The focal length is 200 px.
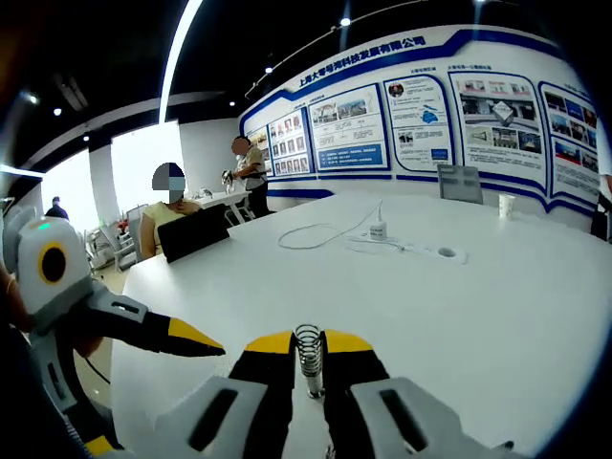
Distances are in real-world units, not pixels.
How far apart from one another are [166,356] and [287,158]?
3.53m

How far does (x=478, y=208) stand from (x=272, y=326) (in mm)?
850

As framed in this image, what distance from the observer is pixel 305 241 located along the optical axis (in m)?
0.52

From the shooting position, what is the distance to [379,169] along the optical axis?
7.236 feet

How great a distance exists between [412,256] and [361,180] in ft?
7.42

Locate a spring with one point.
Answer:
(306,349)

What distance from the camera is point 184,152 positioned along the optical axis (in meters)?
3.52

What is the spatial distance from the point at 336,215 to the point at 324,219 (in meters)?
0.06

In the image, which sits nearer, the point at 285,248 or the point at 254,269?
the point at 254,269

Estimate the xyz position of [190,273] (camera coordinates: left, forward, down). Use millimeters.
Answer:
(279, 408, 88)

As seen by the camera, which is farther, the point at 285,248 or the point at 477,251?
the point at 285,248

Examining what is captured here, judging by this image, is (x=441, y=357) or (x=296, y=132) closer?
(x=441, y=357)

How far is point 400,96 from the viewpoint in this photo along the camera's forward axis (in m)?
1.60

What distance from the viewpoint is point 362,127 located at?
2113 mm

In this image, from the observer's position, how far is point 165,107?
7.448 ft

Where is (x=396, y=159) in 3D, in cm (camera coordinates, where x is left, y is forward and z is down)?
(-96.5, 198.1, -86.1)

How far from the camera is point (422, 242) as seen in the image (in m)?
0.41

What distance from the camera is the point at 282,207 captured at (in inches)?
159.42
